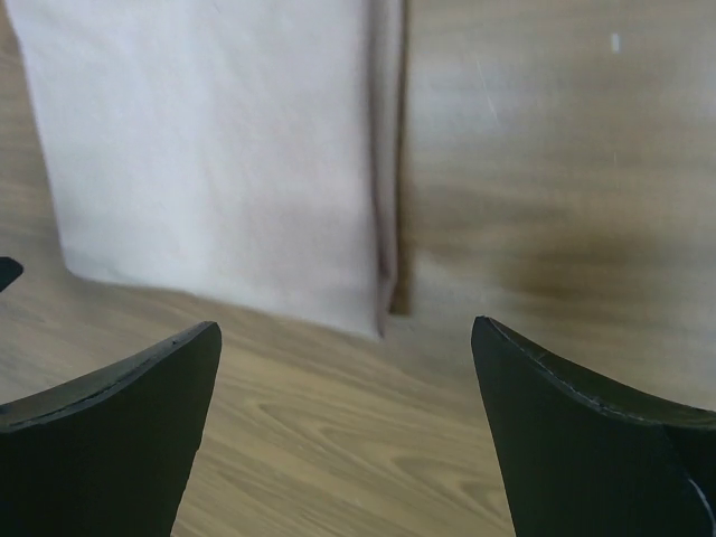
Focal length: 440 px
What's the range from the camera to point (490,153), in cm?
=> Depth: 15.3 cm.
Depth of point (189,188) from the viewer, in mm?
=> About 236 mm.
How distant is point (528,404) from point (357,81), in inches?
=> 5.2 in
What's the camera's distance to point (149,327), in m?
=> Approximately 0.301 m.
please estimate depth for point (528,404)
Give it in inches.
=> 4.0 in from the camera.
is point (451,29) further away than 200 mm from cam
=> Nope.
